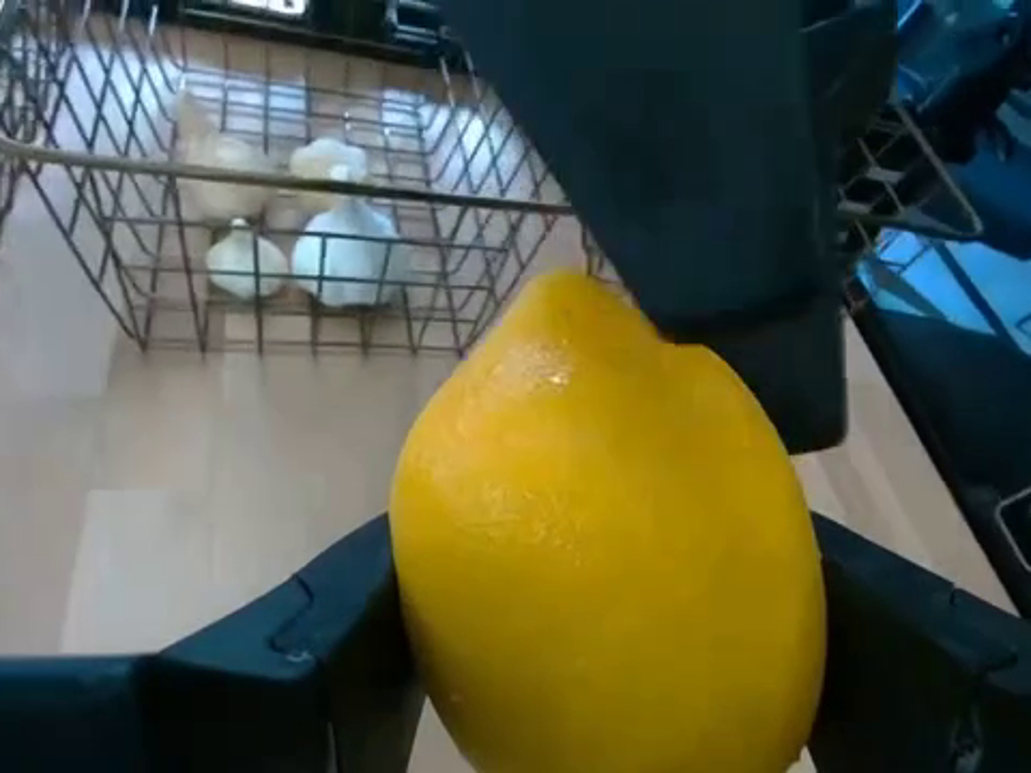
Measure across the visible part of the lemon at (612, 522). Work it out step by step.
Actual span ≈ 4.4 cm
Opposite edges: (391, 522), (808, 522)
Span in the image = 808 − 391 = 417 px
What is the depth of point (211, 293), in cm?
34.7
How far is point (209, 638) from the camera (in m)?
0.061
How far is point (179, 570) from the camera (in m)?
0.267
